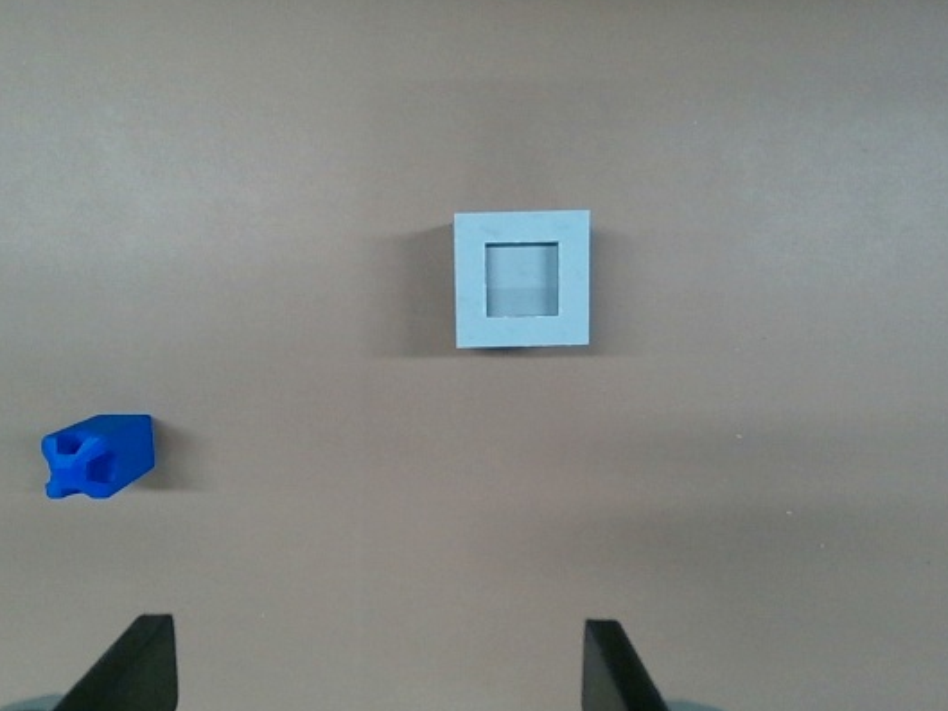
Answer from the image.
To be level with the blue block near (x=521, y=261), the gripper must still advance 34 cm.
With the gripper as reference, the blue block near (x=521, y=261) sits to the right.
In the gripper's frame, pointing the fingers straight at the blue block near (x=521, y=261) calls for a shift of 7 cm right and 9 cm up.
